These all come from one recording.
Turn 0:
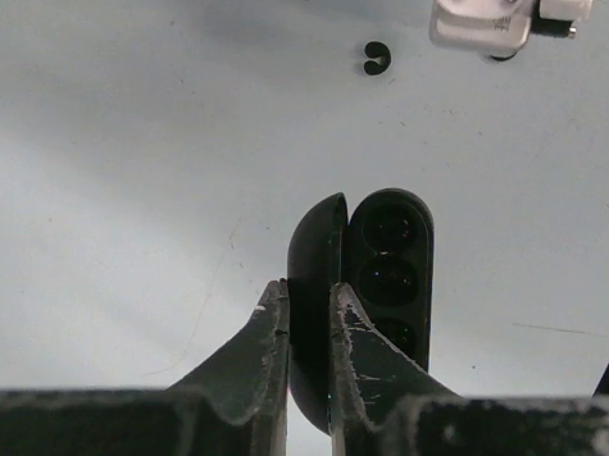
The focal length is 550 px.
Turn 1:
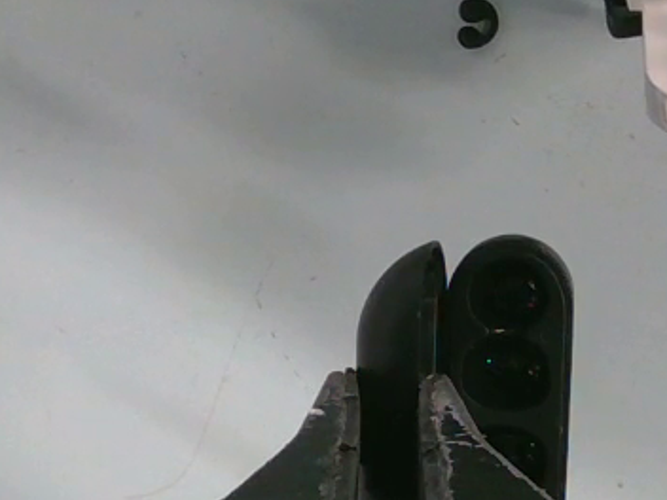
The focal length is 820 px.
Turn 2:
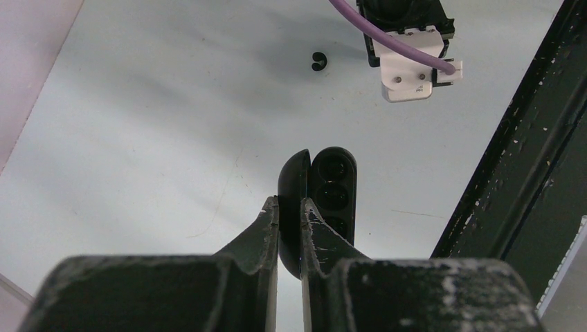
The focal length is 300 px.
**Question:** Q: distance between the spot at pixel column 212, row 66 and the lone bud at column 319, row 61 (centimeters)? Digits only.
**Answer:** 17.2

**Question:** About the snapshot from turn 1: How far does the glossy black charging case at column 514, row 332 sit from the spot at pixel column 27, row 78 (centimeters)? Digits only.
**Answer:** 46.8

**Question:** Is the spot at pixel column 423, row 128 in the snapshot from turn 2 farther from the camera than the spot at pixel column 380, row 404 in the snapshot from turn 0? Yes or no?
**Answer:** yes

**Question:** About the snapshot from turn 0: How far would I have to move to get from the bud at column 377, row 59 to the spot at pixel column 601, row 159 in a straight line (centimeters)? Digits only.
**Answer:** 19.4

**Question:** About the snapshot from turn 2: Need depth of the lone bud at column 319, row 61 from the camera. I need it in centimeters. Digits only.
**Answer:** 44.3

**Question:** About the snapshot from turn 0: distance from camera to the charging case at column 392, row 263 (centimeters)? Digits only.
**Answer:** 14.6

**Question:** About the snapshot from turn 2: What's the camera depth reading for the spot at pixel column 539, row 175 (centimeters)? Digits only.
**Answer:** 38.2

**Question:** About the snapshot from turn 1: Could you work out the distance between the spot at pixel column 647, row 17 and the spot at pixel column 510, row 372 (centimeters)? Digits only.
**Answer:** 16.7

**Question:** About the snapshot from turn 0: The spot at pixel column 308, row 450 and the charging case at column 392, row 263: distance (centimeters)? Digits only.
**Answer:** 5.1

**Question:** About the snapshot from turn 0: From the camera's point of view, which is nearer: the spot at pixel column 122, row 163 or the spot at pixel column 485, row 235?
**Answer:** spot at pixel column 485, row 235

